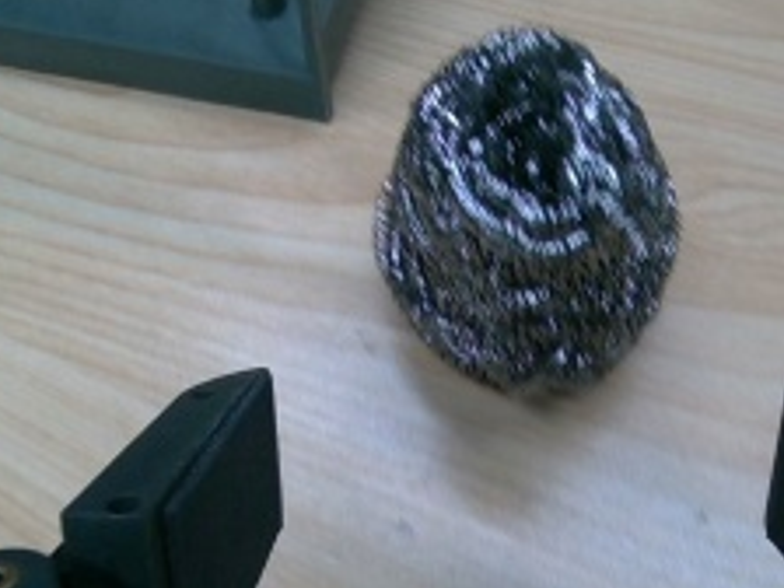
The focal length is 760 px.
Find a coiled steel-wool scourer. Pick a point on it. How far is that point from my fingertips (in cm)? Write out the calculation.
Where the fingertips would meet: at (524, 439), depth ~ 11.2 cm
Coiled steel-wool scourer: at (530, 232), depth ~ 12.1 cm
Forward = object depth - fingertip depth = 12.1 - 11.2 = 0.9 cm
Right of the fingertips ~ 0.2 cm
Down from the fingertips ~ -3.2 cm
Total distance = sqrt(forward**2 + right**2 + down**2) = sqrt(0.9**2 + 0.2**2 + (-3.2)**2) = 3.3 cm
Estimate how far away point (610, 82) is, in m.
0.129
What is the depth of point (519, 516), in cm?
14.4
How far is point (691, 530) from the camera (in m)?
0.143
